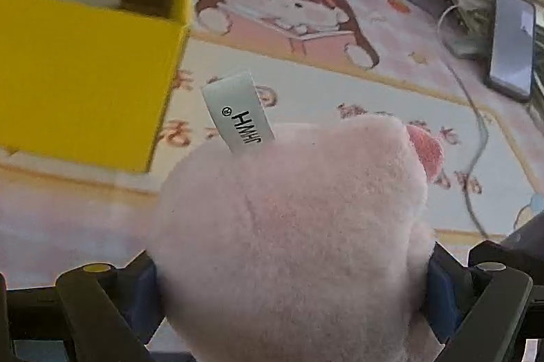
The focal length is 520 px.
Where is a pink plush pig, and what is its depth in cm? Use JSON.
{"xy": [289, 251], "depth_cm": 10.6}
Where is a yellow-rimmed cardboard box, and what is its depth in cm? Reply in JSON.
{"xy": [13, 67], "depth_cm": 25.0}
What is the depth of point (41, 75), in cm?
25.7
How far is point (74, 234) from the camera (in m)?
0.279
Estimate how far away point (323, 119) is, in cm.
44.2
